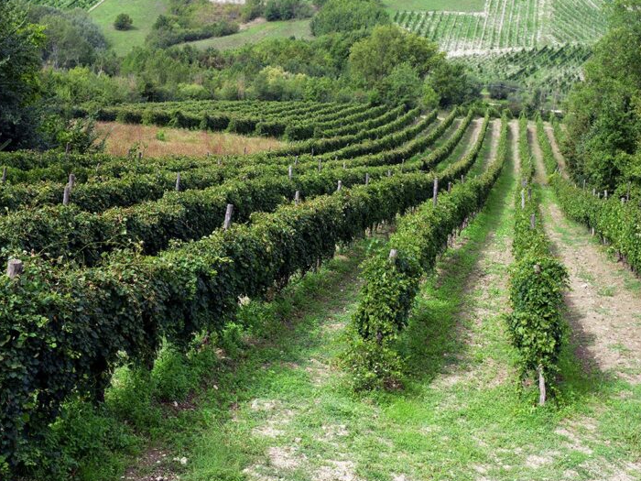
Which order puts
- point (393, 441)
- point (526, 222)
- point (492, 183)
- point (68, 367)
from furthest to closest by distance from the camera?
point (492, 183) > point (526, 222) > point (393, 441) > point (68, 367)

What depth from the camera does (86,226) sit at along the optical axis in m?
15.1

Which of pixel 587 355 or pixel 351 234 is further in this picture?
pixel 351 234

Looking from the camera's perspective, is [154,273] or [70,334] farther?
[154,273]

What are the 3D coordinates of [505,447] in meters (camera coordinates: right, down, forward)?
(2.90, 3.25, 11.63)

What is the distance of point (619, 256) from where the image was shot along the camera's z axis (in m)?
28.7

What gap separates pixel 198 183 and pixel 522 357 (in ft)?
50.7

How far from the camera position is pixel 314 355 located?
49.2 ft

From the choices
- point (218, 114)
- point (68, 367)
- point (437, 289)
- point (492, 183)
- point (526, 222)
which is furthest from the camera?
point (218, 114)

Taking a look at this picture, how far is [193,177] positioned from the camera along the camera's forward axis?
26.5 m

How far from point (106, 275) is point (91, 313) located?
84 cm

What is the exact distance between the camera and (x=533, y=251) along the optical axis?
57.0 ft

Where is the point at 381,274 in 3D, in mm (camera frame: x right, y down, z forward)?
(1240, 689, 14992)

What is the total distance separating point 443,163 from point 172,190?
45.0 meters

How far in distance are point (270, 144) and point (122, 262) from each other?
5256 centimetres

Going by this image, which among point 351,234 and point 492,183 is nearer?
point 351,234

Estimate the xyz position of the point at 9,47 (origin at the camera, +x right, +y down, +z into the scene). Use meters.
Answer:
(-13.58, -8.44, 31.72)

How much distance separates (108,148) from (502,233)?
25.7m

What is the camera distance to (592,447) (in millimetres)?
11671

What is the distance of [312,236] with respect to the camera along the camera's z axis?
19814 millimetres

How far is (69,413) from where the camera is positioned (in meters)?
10.0

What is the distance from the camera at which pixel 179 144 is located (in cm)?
5413

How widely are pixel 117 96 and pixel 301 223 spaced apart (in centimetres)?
6453
